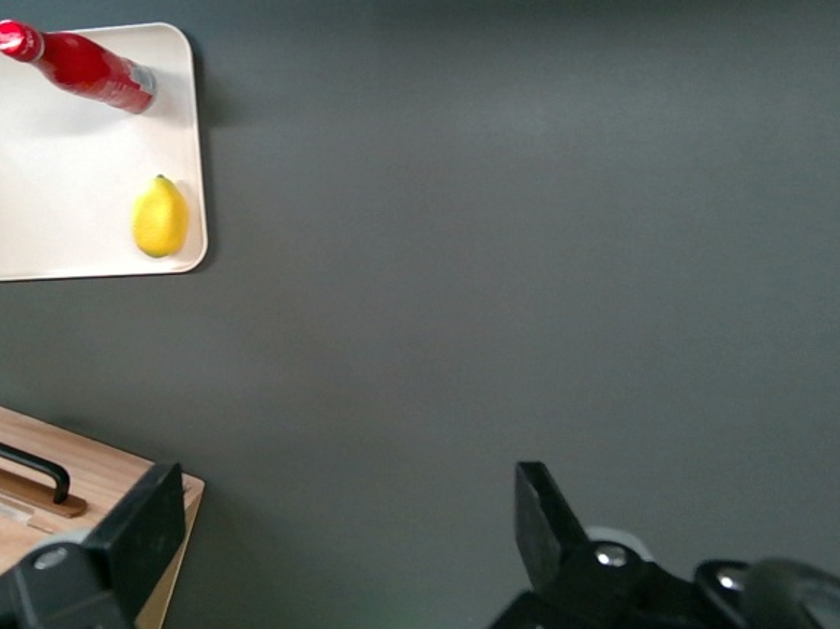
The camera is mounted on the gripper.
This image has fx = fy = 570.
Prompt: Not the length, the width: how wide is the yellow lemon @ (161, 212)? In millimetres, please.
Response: 55

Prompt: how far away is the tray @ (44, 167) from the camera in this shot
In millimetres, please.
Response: 630

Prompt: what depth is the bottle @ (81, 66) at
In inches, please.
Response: 19.2

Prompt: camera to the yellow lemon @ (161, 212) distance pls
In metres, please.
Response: 0.583

